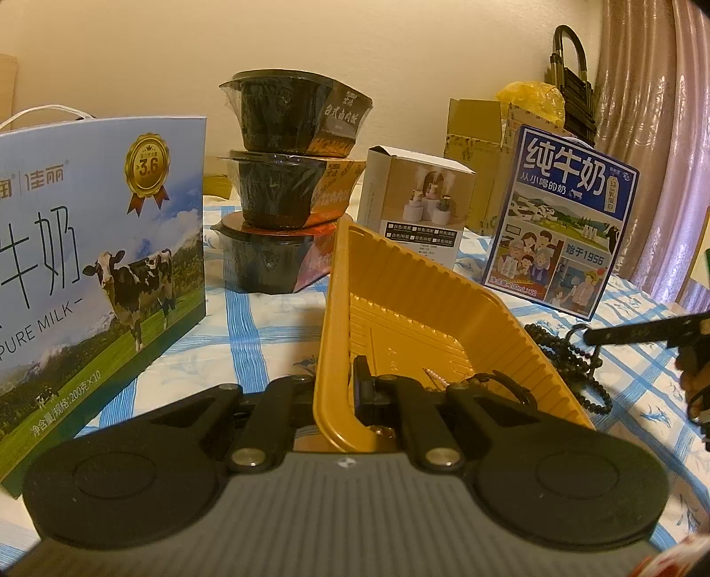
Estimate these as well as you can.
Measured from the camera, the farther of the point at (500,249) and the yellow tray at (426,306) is the point at (500,249).
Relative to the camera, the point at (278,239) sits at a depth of 36 centimeters.
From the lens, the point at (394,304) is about 35 centimeters away.
